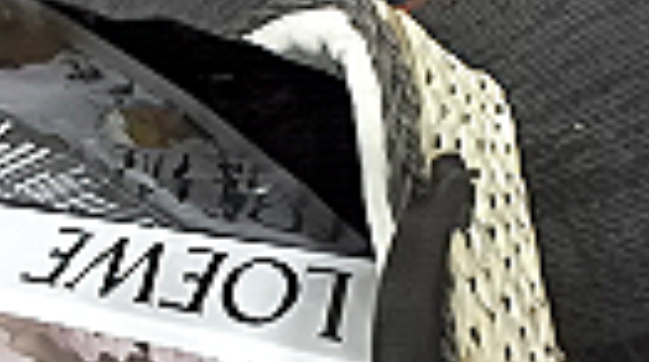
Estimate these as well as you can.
### Answer this for the image: point (369, 141) closer to the camera than point (582, 334)? Answer yes or no.
yes

### What's the depth to point (547, 290) in mm?
approximately 266 mm

### I'm trying to tell which is farther from the camera, point (532, 200) or point (294, 200).
point (532, 200)

